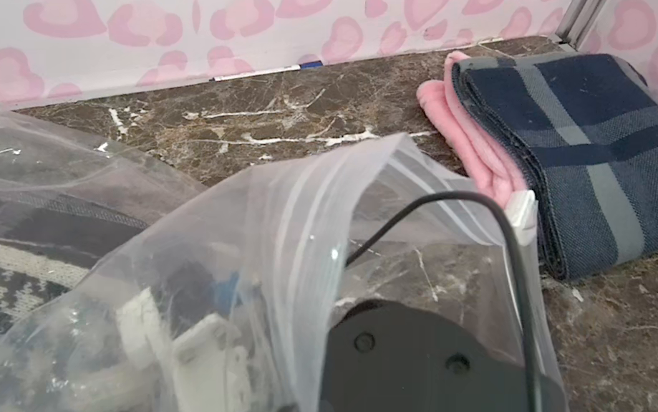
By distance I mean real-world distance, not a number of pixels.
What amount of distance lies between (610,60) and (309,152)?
0.348 metres

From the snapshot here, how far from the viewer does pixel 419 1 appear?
0.602m

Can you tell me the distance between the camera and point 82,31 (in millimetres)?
446

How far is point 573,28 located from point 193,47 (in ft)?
1.943

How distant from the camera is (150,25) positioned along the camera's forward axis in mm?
471

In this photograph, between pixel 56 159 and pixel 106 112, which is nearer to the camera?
pixel 56 159

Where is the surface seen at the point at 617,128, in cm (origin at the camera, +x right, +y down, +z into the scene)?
(28.3, -7.4, 48.4)

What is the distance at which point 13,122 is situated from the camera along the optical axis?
1.404 feet

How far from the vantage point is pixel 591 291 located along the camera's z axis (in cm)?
43.1

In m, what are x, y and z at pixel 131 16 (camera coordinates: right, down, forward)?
(-0.198, -0.179, 0.457)

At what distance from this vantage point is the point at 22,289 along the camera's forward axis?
1.089 feet

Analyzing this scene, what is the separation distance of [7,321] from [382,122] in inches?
14.78

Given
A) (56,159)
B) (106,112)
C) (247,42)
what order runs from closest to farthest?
(56,159) < (106,112) < (247,42)

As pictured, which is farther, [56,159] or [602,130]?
[602,130]

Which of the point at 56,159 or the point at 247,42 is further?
the point at 247,42

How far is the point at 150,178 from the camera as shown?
0.417 meters

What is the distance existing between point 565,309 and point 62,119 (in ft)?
1.555

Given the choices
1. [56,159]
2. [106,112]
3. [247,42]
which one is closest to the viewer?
[56,159]

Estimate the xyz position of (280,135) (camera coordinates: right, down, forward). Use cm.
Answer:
(-5.1, -6.9, 48.2)

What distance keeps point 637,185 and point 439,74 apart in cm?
24.5

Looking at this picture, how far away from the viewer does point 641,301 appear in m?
0.435

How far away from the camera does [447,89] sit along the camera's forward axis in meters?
0.511

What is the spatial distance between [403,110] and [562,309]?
24.5cm
